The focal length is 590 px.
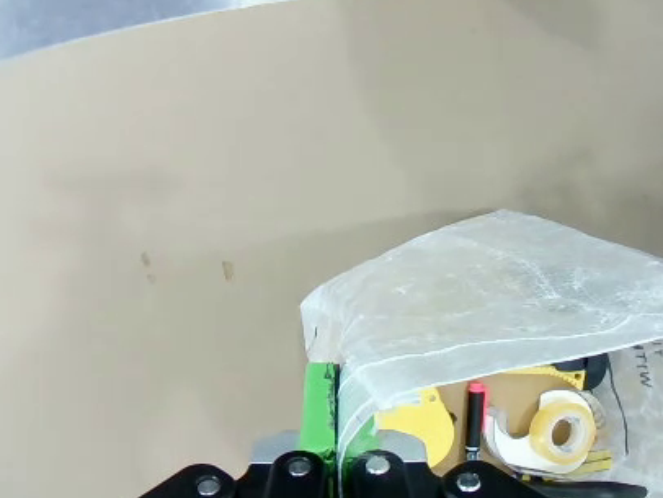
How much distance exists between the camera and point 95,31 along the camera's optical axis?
1.300 m

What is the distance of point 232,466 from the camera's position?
41.6 centimetres

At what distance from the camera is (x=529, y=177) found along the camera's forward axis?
44.6 centimetres

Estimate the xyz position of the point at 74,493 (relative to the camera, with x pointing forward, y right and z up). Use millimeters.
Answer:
(400, -197, -188)

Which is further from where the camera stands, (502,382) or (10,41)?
(10,41)

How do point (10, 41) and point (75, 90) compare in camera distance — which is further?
point (10, 41)

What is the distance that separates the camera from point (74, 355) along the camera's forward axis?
15.80 inches

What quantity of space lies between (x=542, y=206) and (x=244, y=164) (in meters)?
0.233

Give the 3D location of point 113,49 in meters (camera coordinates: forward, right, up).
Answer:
(0.403, -0.162, 0.146)

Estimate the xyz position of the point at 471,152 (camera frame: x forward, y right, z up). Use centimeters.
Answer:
(44.0, 10.6, 7.3)

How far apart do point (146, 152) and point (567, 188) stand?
12.86 inches

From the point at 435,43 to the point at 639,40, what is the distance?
20.1cm

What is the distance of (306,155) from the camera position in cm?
42.3

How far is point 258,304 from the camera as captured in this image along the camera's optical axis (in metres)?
0.419

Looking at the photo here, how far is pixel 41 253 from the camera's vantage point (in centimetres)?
39.8

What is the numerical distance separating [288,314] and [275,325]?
1.2 cm

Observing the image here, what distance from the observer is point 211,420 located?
41.5cm

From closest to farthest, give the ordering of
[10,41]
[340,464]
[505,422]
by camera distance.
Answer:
[340,464]
[505,422]
[10,41]

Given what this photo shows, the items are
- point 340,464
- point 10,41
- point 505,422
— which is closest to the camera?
point 340,464

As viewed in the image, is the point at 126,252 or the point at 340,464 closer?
the point at 340,464

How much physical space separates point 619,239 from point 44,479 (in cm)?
50.1

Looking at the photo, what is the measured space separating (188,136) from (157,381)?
0.581 feet

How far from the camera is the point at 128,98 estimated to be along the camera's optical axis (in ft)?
1.329
